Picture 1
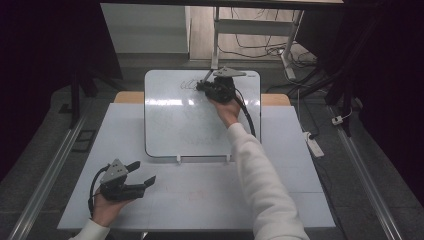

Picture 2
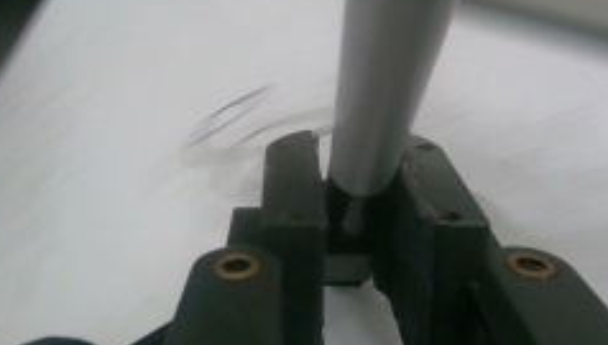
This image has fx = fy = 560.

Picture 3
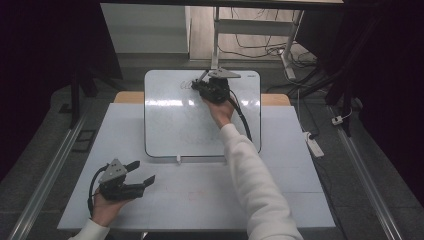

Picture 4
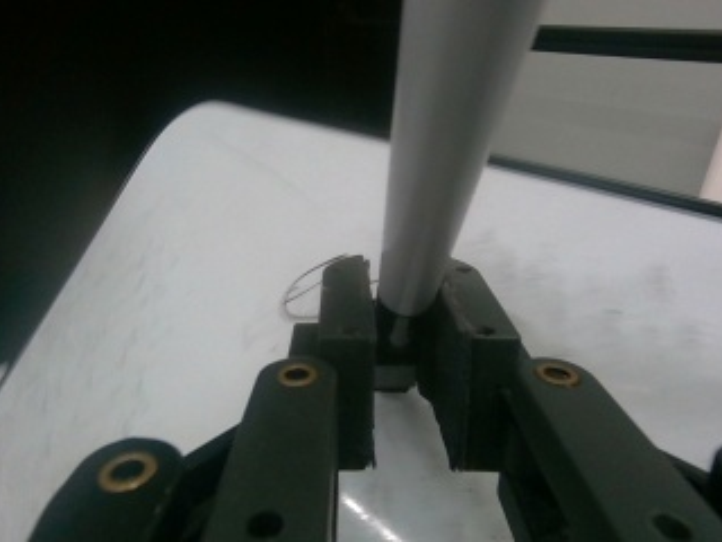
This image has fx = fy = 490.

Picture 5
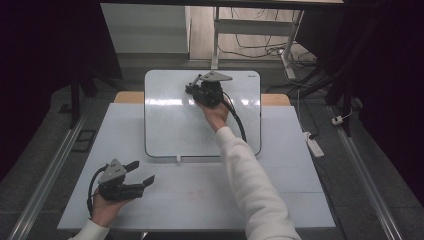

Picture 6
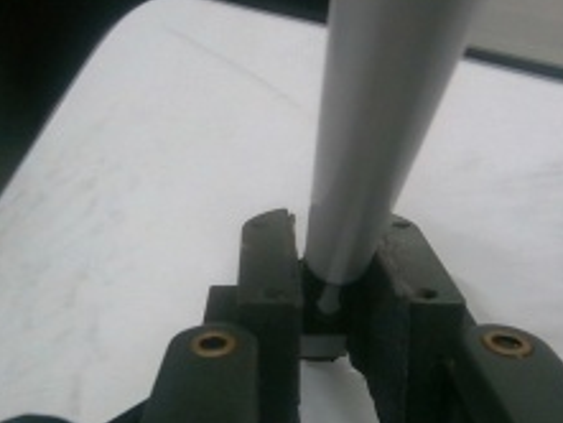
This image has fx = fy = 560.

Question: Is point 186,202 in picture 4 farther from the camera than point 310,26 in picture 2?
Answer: Yes.

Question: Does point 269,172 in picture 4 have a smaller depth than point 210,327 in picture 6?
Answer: No.

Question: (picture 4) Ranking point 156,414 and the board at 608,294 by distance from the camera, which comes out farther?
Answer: Point 156,414.

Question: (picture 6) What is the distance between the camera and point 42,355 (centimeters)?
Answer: 16.4 centimeters.

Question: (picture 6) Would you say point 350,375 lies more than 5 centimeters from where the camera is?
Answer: Yes.

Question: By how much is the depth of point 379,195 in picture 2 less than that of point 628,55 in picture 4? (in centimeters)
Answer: 77.6 centimeters.

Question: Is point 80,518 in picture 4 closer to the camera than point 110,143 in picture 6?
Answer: Yes.

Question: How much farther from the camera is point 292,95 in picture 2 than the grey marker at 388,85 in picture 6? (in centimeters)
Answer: 9.6 centimeters.

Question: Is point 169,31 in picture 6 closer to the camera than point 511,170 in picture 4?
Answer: No.

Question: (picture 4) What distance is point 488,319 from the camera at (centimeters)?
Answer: 7.8 centimeters.

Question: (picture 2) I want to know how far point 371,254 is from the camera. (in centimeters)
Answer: 9.6 centimeters.

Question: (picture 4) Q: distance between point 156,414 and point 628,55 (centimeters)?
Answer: 98.7 centimeters.

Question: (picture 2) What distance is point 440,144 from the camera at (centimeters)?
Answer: 12.2 centimeters.

